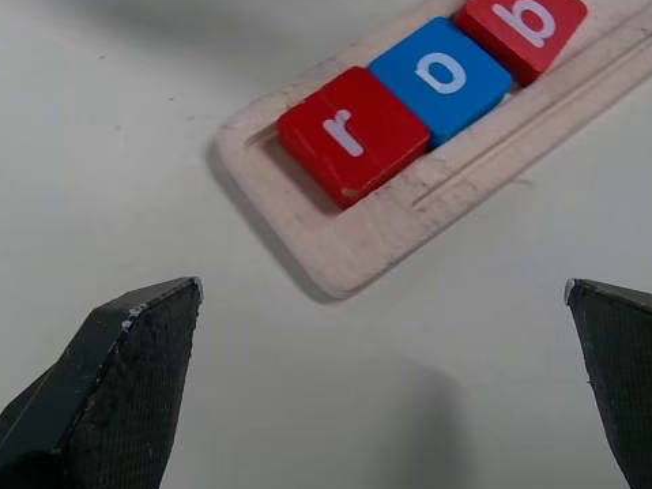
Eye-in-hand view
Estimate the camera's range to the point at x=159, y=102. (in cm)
14.6 centimetres
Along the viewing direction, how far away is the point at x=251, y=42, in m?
0.154 metres
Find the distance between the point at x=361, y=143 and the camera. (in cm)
13.6 centimetres
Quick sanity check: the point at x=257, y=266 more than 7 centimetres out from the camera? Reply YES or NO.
YES
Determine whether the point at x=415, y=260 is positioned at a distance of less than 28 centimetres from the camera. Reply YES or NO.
YES
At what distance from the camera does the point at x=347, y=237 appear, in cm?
13.3 centimetres
